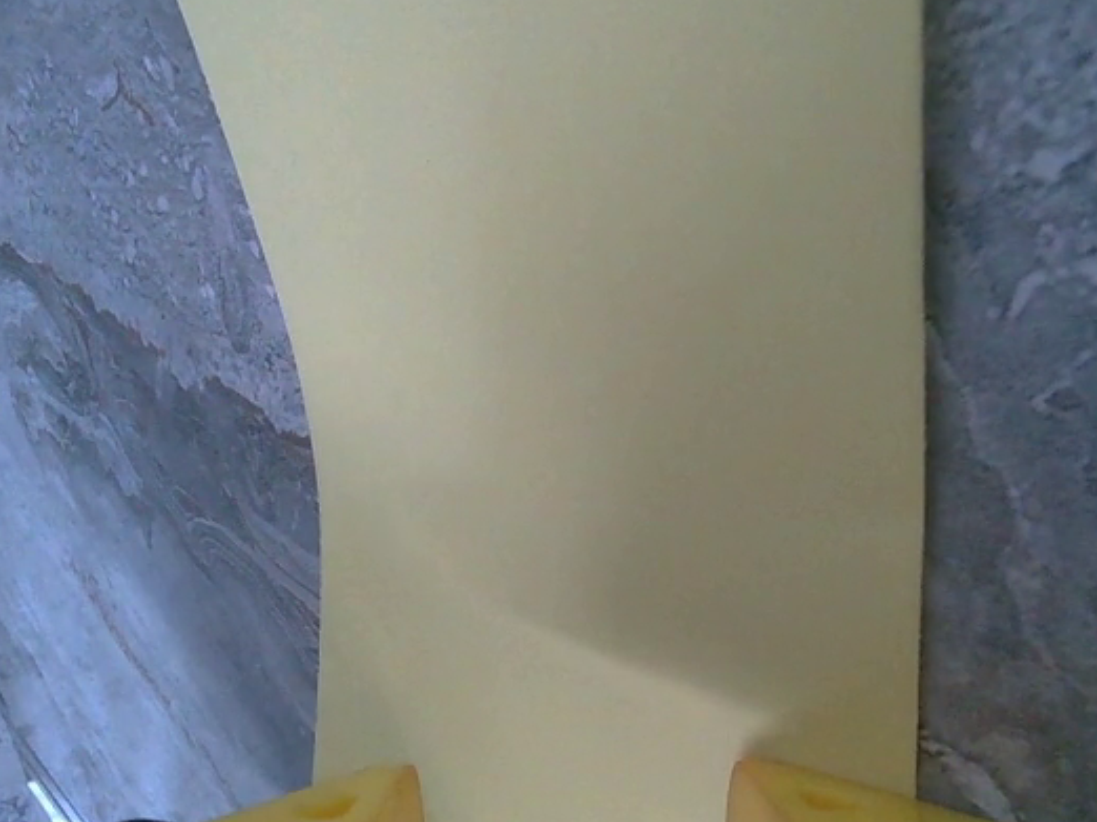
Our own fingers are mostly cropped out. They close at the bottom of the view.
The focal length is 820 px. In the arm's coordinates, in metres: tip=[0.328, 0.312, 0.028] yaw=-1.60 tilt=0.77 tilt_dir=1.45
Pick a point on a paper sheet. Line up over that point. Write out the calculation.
Paper sheet: pixel (589, 234)
Where the gripper would land: (648, 751)
Gap right in the picture ≈ -0.008 m
Gap up in the picture ≈ 0.061 m
Picture right, in the arm's axes = (cos(yaw), sin(yaw)) = (cos(-1.60), sin(-1.60)) = (-0.029, -1.000)
Picture up, in the arm's axes = (-sin(yaw), cos(yaw)) = (1.000, -0.029)
Move = gap right × picture right + gap up × picture up = -0.008 × (-0.029, -1.000) + 0.061 × (1.000, -0.029) = (0.061, 0.006) m
Target = tip + move = (0.328, 0.312) + (0.061, 0.006) = (0.389, 0.318) m
Distance to move = √(0.061² + 0.006²) = 0.061 m
Lined up before moving (within 0.02 m)? 0.061 ≥ 0.02, so no
